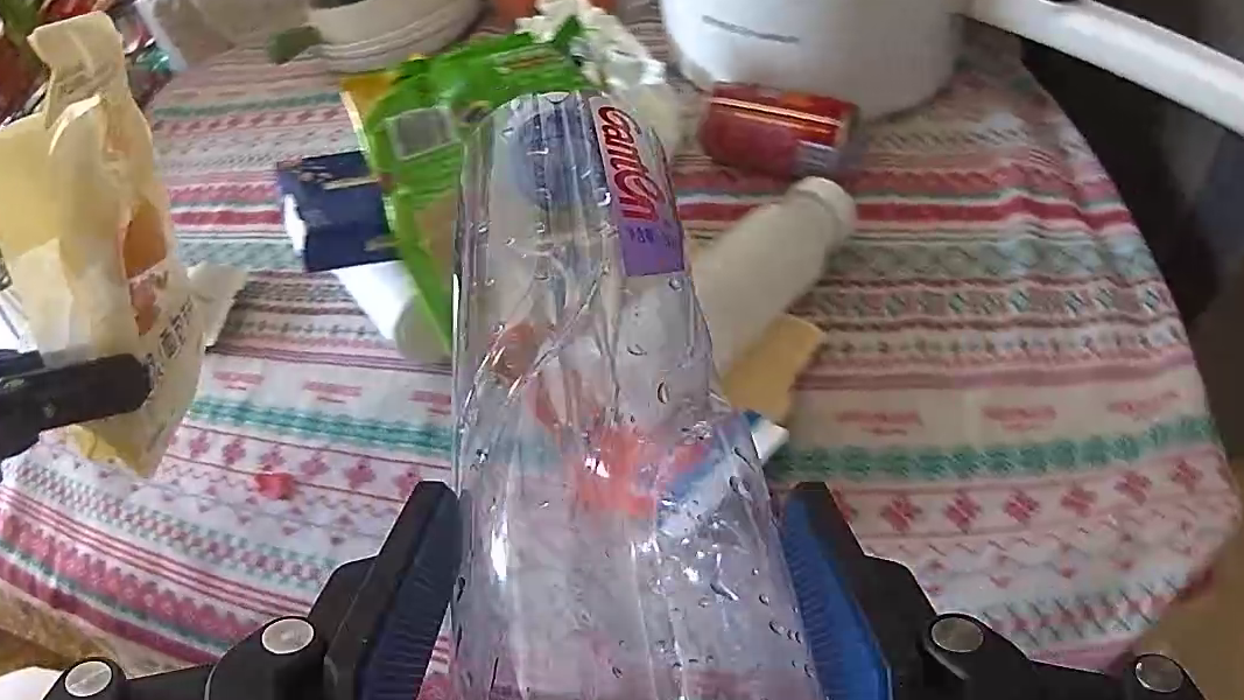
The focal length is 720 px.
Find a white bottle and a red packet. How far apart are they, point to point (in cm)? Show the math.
White bottle: at (770, 258), depth ≈ 33.3 cm
Red packet: at (777, 128), depth ≈ 38.7 cm
Offset across the image ≈ 7.9 cm
Depth offset = 38.7 - 33.3 = 5.4 cm
Distance = sqrt(offset across the image^2 + depth offset^2) = sqrt(7.9^2 + 5.4^2) = 9.6 cm
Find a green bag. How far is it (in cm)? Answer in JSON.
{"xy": [445, 123], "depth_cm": 34.7}
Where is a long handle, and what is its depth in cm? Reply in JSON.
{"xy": [1148, 49], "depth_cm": 30.8}
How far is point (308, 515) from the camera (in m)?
0.32
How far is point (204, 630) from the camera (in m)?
0.29
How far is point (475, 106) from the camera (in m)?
0.35
